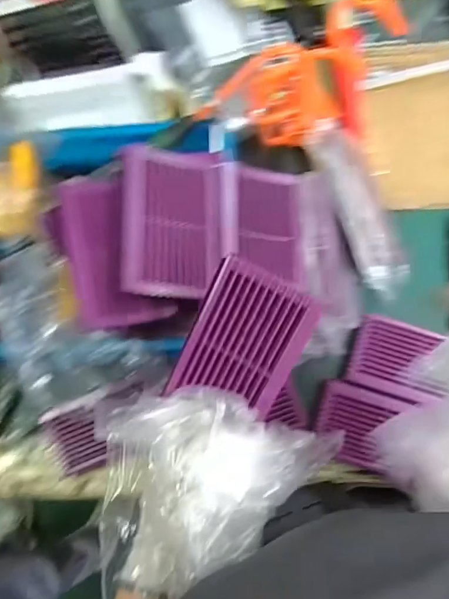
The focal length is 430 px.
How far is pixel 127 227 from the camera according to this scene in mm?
438

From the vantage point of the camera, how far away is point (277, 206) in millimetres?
489

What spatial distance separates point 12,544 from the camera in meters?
1.195

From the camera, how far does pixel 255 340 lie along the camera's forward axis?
0.355 m

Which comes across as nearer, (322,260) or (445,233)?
(322,260)

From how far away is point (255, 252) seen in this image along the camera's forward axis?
1.503ft

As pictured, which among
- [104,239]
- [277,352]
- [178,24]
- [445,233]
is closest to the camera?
[277,352]

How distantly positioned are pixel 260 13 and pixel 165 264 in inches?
17.48

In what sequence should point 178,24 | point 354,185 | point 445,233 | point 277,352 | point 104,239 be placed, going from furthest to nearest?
1. point 178,24
2. point 445,233
3. point 354,185
4. point 104,239
5. point 277,352

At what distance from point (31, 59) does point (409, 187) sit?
0.553 meters

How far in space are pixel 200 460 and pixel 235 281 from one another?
0.469 ft

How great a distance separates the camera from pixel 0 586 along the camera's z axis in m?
0.733

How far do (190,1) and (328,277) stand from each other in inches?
18.54

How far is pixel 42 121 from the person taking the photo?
0.653 metres

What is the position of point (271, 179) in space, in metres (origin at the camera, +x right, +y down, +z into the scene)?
(0.056, -0.123, 0.488)

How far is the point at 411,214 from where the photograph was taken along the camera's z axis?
55.7 cm

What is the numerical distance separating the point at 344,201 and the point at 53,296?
1.093ft

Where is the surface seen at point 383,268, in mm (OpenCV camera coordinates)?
(177, -30, 464)

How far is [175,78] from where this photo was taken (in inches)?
25.50

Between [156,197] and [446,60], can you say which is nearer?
[156,197]

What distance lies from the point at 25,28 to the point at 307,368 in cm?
56.0

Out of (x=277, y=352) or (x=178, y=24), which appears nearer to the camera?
(x=277, y=352)

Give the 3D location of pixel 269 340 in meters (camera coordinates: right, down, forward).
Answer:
(0.040, 0.037, 0.352)
